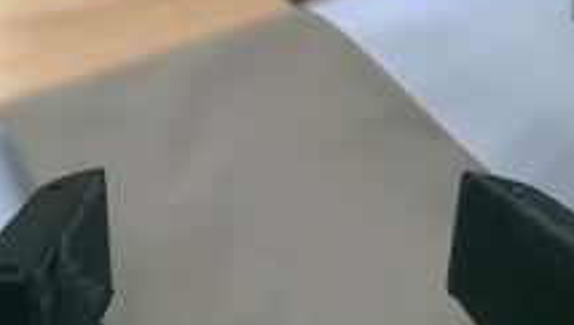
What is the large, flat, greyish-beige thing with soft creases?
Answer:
A piece of cloth, it seems
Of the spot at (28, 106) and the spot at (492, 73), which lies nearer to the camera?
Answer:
The spot at (28, 106)
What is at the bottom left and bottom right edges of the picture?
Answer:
They are the dark fingers of a gripper.
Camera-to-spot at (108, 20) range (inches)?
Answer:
12 inches
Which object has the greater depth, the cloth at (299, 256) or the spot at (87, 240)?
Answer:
The cloth at (299, 256)
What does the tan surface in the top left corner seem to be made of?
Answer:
It seems to be made of wood.
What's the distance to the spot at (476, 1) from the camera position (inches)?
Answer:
15 inches
